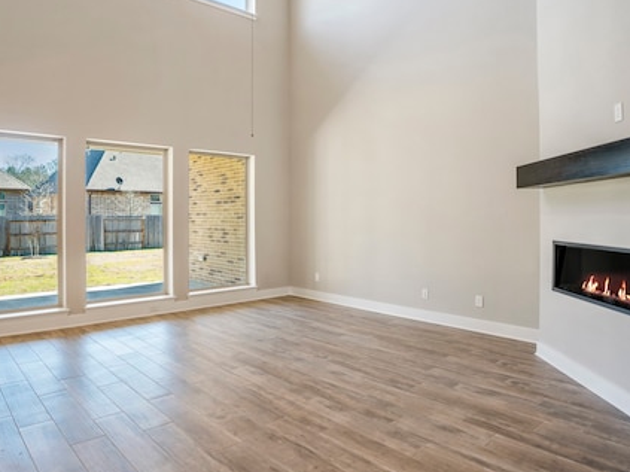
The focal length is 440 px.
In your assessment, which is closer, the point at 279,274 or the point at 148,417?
the point at 148,417

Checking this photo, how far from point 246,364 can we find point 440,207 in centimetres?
296

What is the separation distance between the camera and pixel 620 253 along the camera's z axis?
3267 millimetres

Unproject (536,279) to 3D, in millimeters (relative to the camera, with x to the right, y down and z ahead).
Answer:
(2230, 426, 4684)

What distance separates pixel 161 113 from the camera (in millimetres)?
5733

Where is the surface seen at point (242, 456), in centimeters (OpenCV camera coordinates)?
(-40, 118, 240)

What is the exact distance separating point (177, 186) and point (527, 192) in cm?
429

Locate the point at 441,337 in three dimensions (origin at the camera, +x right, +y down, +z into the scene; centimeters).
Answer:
(133, 107, 489)

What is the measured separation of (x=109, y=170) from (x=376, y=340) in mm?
3860

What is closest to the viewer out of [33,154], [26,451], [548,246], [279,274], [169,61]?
[26,451]

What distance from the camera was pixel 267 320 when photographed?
5.53 metres

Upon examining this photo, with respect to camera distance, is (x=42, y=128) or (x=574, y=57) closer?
(x=574, y=57)

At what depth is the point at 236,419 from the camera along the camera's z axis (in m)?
2.84

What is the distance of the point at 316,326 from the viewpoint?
17.3ft

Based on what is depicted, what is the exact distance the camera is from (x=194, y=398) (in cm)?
313

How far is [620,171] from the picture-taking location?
2805 millimetres

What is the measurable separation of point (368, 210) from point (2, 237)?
451cm

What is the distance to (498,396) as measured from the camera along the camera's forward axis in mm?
3335

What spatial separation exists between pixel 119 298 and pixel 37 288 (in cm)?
96

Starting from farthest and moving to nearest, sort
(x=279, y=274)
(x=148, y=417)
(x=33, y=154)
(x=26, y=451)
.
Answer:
1. (x=279, y=274)
2. (x=33, y=154)
3. (x=148, y=417)
4. (x=26, y=451)

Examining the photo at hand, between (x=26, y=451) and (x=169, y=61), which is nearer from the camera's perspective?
(x=26, y=451)

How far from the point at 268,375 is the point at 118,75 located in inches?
164

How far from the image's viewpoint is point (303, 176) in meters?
7.12
